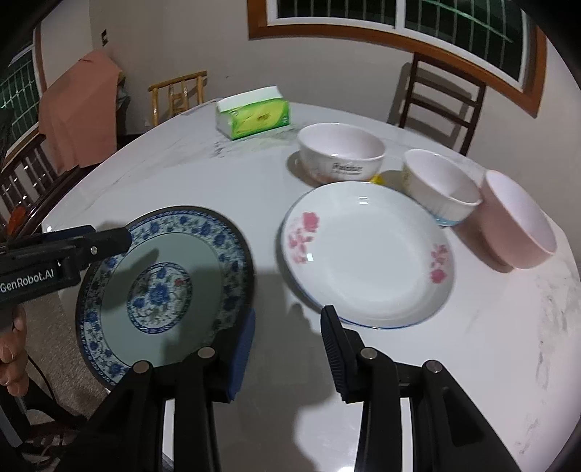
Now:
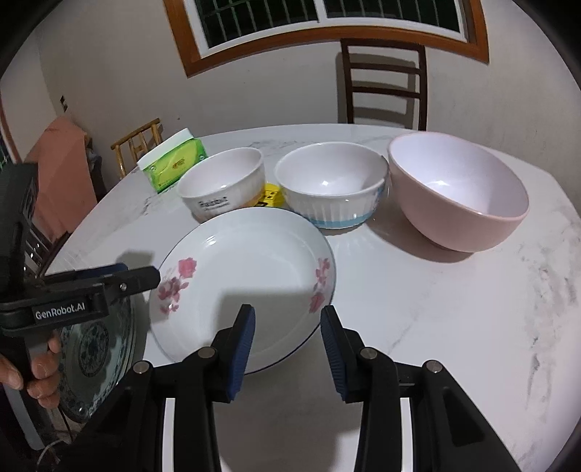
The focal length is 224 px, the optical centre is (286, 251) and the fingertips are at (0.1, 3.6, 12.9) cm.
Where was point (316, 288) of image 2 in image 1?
[434, 265]
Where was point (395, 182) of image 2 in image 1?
[485, 205]
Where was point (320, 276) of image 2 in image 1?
[437, 257]
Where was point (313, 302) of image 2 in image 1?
[434, 276]
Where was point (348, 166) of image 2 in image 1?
[445, 177]
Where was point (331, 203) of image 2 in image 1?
[446, 204]
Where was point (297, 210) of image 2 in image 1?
[418, 200]
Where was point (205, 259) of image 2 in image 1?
[331, 218]
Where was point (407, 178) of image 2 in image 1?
[499, 206]
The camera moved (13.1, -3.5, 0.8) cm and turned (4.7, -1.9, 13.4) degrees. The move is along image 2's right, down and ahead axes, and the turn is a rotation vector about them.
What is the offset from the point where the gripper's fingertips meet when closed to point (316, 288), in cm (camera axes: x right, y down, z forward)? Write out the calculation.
Same point in image 1: (434, 265)
Lens distortion: too large to triangulate
Depth: about 17.5 cm
Right of the camera = (x - centre x) * depth / focal length = (316 - 286) * 17.5 / 224 = 2.3 cm
Down from the camera = (y - centre y) * depth / focal length = (288 - 251) * 17.5 / 224 = 2.9 cm
Offset = (right, down, depth) - fingertips = (2.3, 2.9, 17.5) - (0.1, 3.6, 12.9) = (2.2, -0.7, 4.6) cm
Would the fingertips close on that exact spot? no
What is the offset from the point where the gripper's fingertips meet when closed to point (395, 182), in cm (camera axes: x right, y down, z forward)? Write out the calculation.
Same point in image 1: (485, 205)
Lens distortion: too large to triangulate
Depth: about 16.3 cm
Right of the camera: about 9.0 cm
Down from the camera: about -5.7 cm
Offset = (right, down, depth) - fingertips = (9.0, -5.7, 16.3) - (0.1, 3.6, 12.9) = (8.9, -9.3, 3.4) cm
Would the fingertips close on that exact spot? no
